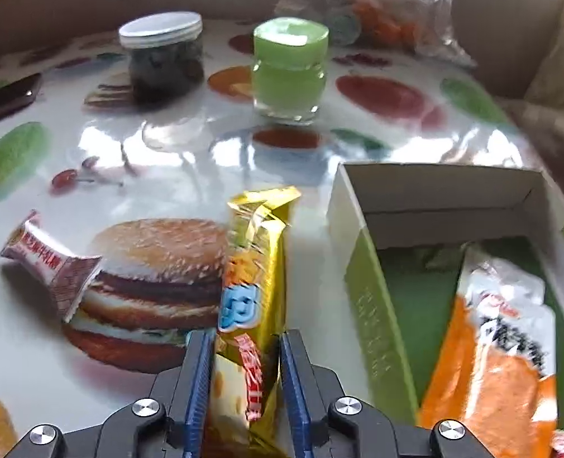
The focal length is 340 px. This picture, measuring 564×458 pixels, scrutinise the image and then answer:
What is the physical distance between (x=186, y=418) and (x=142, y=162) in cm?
17.4

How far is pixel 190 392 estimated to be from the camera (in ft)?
0.260

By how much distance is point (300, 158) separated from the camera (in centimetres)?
21.3

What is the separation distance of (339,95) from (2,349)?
0.973ft

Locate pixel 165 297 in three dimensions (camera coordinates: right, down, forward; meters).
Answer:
(-0.052, 0.030, 0.144)

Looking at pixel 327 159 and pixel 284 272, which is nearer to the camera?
pixel 284 272

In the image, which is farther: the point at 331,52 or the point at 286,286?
the point at 331,52

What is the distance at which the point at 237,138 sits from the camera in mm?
224

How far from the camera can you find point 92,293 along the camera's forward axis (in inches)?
5.57

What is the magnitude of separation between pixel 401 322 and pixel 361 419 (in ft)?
0.253

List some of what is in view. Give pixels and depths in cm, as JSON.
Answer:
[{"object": "orange packet", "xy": [500, 347], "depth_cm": 10.9}, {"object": "green box", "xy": [372, 319], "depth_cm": 12.0}, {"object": "gold snack bar", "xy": [252, 296], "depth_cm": 11.9}]

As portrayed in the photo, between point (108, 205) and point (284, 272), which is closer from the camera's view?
point (284, 272)

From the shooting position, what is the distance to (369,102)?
27.2 cm

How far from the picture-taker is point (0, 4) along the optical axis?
0.336m

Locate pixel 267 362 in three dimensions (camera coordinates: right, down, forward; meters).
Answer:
(-0.004, 0.044, 0.108)

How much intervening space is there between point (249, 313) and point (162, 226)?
0.082 meters

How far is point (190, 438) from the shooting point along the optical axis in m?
0.066

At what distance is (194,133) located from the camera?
22.5cm
